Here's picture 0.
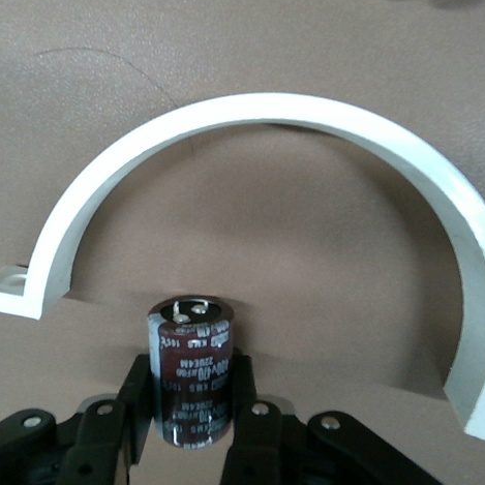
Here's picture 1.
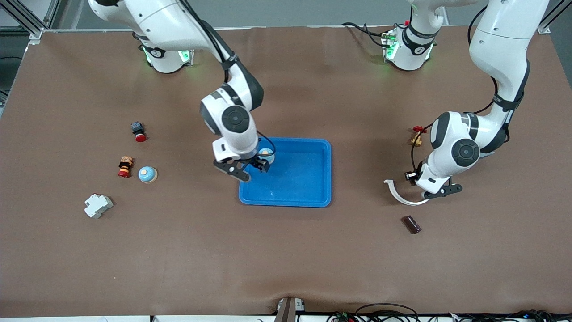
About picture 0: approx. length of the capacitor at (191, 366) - 5 centimetres
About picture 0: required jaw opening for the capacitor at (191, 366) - 3 centimetres
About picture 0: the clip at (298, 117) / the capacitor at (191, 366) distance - 8 centimetres
